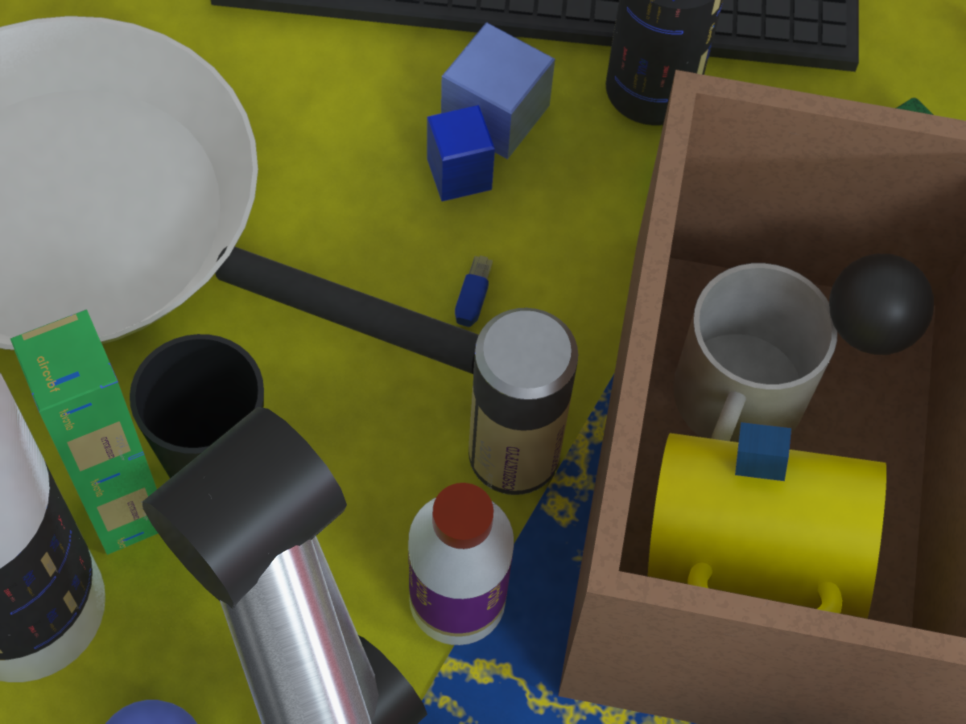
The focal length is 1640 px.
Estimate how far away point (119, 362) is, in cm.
97.6
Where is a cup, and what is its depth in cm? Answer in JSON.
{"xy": [193, 396], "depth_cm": 90.0}
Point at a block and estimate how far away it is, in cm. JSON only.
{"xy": [460, 153], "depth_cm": 99.5}
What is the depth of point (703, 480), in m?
0.831
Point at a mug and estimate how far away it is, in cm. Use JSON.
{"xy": [769, 526], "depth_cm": 81.9}
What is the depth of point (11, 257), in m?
1.002
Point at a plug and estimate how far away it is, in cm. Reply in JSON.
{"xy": [473, 292], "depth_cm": 99.0}
